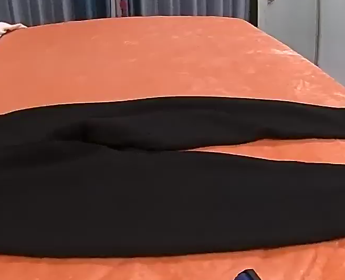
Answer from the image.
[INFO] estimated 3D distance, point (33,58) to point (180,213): 86 centimetres
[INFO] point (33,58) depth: 99 centimetres
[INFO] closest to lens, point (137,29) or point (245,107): Point (245,107)
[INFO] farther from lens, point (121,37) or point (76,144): Point (121,37)
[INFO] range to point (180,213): 36 centimetres
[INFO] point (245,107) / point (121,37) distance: 74 centimetres
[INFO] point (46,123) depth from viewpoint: 55 centimetres
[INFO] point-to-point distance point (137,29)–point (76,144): 97 centimetres
